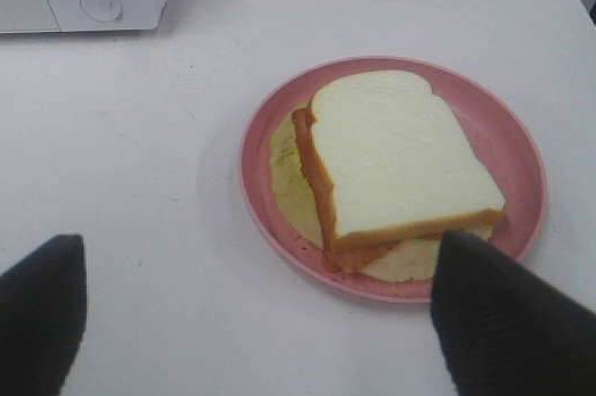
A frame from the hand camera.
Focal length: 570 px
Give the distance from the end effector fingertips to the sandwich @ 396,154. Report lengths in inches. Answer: From the end effector fingertips to the sandwich @ 396,154 it is 10.7 inches.
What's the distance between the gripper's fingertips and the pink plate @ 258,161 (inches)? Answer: The pink plate @ 258,161 lies roughly 11.9 inches from the fingertips.
